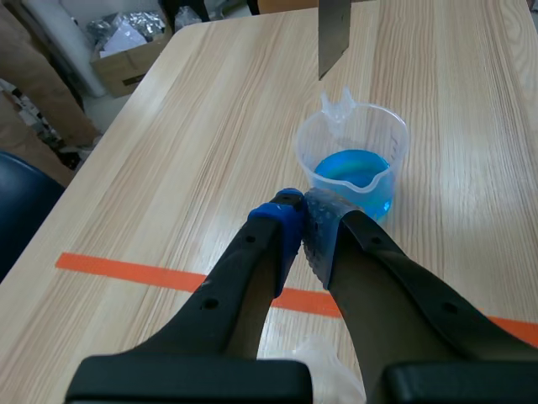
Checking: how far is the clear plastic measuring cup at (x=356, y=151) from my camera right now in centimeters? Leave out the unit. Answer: 33.0
